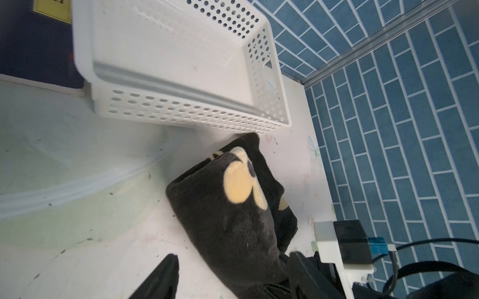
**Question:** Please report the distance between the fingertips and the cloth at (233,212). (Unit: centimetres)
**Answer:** ~9.9 cm

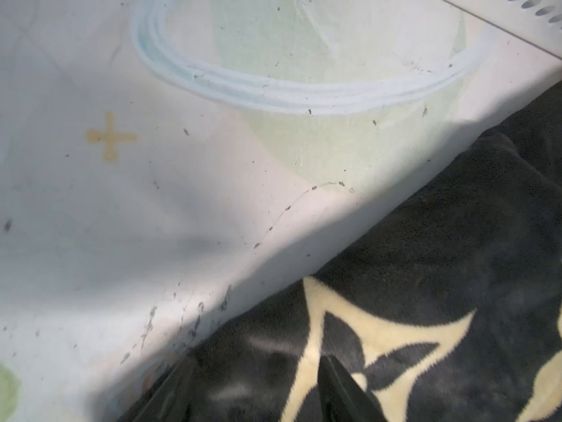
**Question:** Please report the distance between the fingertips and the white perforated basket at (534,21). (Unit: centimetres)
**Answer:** ~28.9 cm

